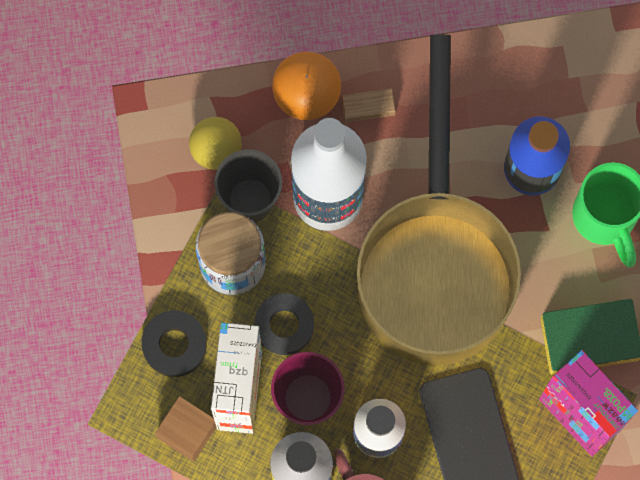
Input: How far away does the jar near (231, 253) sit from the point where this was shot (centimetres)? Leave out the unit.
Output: 287
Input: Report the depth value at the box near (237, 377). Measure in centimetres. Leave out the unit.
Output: 279
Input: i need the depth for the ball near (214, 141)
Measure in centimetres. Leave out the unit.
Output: 296
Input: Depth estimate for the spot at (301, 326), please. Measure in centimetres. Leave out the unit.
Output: 296
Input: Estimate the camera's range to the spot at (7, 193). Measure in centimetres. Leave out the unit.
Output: 373
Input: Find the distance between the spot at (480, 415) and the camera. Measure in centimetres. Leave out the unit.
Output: 295
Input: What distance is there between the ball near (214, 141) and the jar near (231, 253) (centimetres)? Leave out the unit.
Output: 15
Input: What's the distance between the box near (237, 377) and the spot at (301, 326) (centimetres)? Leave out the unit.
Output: 19
